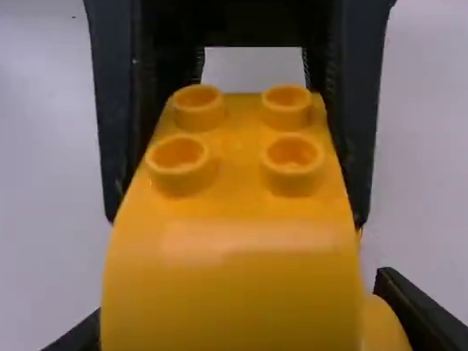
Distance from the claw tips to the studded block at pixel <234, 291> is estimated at 0.053 m.
